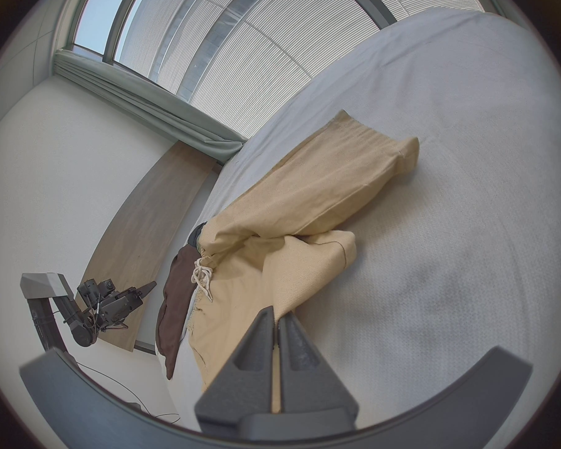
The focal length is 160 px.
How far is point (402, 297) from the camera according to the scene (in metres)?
0.087

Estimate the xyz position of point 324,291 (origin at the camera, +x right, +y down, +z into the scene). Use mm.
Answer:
(39, 60, 134)

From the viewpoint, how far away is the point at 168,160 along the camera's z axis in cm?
101.2

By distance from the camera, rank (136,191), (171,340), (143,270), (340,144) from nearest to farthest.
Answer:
(340,144), (171,340), (143,270), (136,191)

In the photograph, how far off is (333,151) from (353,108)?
0.135 metres

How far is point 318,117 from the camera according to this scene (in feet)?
1.098

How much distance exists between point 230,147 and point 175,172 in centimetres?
46.2

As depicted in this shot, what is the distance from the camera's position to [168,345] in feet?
1.092

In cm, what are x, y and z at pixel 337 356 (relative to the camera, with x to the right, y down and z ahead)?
(4.4, 9.9, 9.5)

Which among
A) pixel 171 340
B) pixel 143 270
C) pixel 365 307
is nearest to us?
pixel 365 307

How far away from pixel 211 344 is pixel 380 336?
0.250 metres

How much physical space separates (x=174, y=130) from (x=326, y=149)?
4.250ft

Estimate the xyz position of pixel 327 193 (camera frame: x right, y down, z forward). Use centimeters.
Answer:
(4.0, -2.6, 13.1)

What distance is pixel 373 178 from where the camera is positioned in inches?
4.28

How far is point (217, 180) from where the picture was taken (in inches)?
44.24

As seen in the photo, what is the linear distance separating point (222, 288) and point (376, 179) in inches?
11.26

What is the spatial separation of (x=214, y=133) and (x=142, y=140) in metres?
0.606

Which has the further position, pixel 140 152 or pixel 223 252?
pixel 140 152

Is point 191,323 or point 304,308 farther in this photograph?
point 191,323

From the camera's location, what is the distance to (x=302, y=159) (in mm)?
257

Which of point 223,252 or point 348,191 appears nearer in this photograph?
point 348,191

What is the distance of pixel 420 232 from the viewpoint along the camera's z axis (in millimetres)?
95

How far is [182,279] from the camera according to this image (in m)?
0.424
